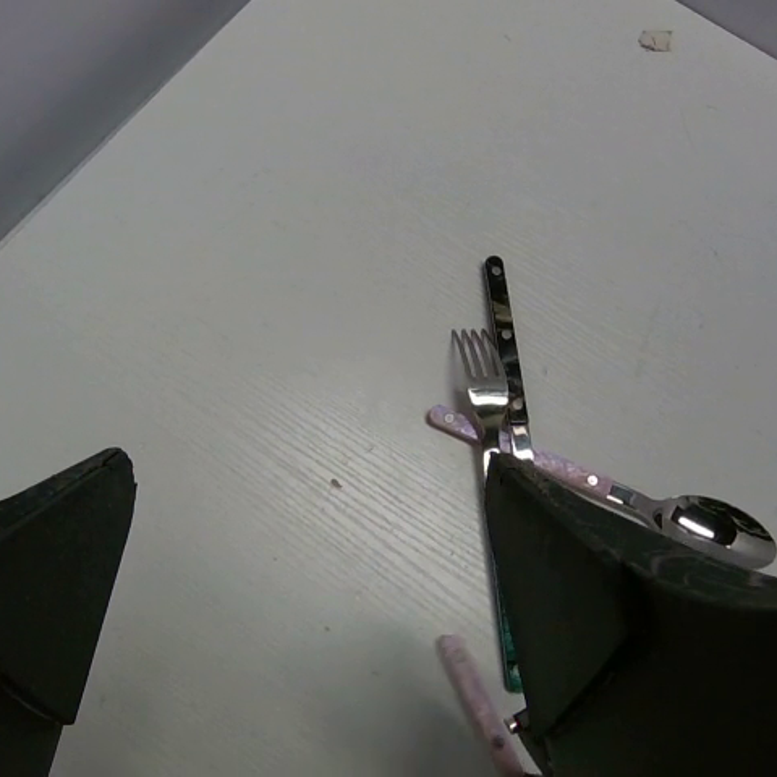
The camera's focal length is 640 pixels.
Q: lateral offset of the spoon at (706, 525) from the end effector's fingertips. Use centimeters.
22.0 centimeters right, more or less.
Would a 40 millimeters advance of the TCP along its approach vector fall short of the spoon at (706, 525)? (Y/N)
Y
